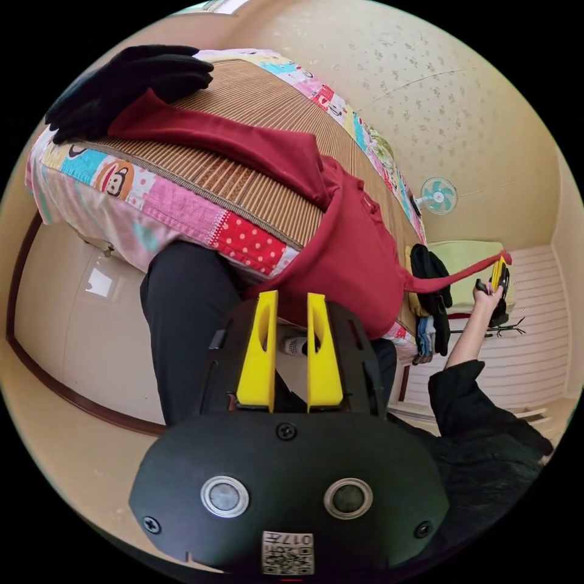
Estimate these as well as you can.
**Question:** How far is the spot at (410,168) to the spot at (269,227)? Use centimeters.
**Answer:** about 209.3 centimeters

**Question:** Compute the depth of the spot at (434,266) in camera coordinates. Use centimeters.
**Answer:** about 80.2 centimeters

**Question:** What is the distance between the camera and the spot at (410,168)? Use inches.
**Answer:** about 50.5 inches

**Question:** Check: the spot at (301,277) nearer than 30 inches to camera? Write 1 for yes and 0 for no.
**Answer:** 1

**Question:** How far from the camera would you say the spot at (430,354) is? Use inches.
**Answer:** about 37.4 inches

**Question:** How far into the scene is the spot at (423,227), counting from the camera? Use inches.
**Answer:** about 61.2 inches

